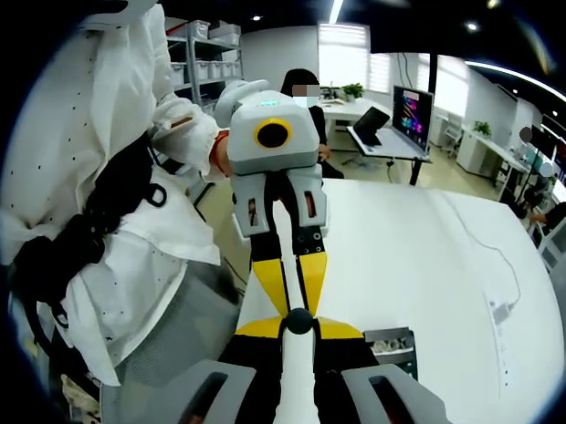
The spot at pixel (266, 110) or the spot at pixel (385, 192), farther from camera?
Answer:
spot at pixel (385, 192)
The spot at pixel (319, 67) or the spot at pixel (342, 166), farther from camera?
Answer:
spot at pixel (319, 67)
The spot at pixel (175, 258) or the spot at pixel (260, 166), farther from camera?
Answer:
spot at pixel (175, 258)
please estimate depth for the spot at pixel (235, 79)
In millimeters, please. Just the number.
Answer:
2244
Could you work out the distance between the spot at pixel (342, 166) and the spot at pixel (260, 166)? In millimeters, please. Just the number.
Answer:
2313
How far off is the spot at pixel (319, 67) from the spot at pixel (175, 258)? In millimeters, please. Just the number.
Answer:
4389
